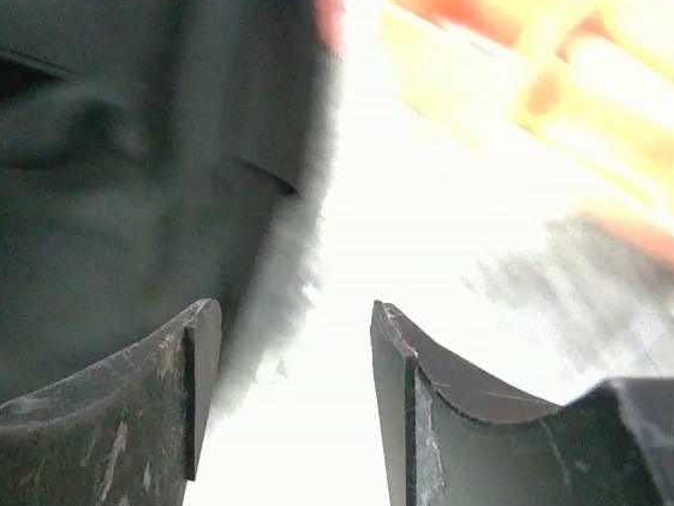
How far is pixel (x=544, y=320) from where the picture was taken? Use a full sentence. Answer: The distance from the camera to pixel (x=544, y=320) comes out to 0.277 m.
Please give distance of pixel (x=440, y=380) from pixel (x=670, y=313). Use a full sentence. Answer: Taking depth into account, pixel (x=440, y=380) and pixel (x=670, y=313) are 0.232 m apart.
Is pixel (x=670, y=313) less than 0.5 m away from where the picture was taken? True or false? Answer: True.
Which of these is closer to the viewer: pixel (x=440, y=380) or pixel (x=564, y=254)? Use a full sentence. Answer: Between pixel (x=440, y=380) and pixel (x=564, y=254), the one closer to the camera is pixel (x=440, y=380).
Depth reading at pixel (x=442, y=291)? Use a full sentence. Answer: The distance from the camera to pixel (x=442, y=291) comes out to 0.292 m.
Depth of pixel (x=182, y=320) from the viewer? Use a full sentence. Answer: Pixel (x=182, y=320) has a depth from the camera of 0.125 m.
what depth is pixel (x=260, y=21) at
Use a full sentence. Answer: The estimated depth of pixel (x=260, y=21) from the camera is 0.298 m.
